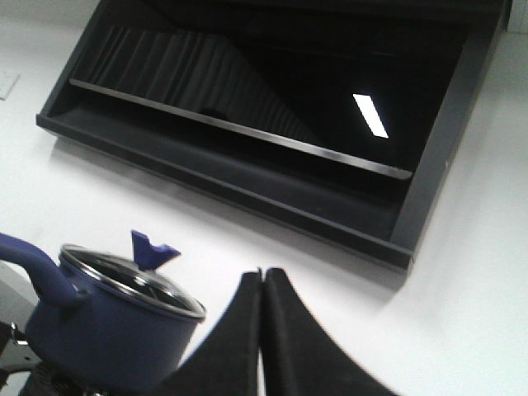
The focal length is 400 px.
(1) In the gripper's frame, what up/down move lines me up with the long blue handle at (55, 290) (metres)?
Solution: It's 0.140 m down in the gripper's frame.
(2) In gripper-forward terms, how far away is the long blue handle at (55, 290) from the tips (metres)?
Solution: 0.211 m more.
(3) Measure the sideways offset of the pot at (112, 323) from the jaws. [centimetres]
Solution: 14.1 cm left, roughly.
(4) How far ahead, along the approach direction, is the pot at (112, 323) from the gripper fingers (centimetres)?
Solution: 21.3 cm ahead.
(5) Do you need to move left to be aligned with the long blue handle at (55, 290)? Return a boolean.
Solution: True
